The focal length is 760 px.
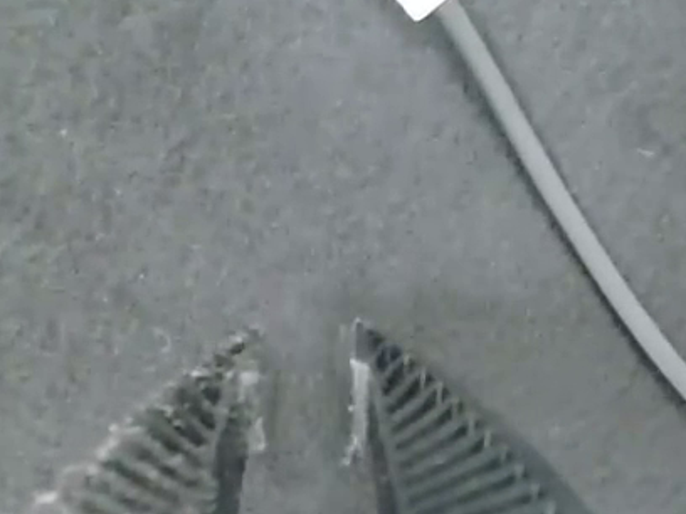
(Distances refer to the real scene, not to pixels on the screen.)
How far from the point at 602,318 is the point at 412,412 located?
6.2 cm

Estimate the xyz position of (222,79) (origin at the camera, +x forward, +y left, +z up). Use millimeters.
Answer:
(131, 21, 31)

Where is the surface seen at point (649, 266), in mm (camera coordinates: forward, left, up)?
(151, -60, -2)

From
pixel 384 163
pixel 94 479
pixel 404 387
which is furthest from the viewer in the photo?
pixel 384 163

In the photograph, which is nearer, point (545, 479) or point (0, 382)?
point (545, 479)

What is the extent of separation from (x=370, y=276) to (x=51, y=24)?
7.0 cm

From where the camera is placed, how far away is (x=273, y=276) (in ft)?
0.464

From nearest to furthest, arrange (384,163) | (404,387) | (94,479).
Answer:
(94,479)
(404,387)
(384,163)

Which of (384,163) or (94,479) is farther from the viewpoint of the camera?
(384,163)

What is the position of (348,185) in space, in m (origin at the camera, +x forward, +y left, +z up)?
(0.139, -0.001, 0.013)

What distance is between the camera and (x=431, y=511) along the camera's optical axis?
0.089m

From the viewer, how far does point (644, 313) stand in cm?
15.2

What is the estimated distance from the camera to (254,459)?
0.494 feet

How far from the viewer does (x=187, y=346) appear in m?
0.143

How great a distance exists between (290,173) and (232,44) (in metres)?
0.024

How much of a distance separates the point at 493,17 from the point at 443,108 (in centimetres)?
1.8

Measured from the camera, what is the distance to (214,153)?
0.134m

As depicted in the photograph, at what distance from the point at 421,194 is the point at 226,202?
3.6cm

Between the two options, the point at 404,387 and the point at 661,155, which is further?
the point at 661,155

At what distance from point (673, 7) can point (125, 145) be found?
0.101 metres

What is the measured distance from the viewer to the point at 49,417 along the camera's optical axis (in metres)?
0.143

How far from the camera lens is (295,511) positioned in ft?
0.508

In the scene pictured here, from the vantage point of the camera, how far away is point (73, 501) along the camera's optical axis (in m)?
0.090
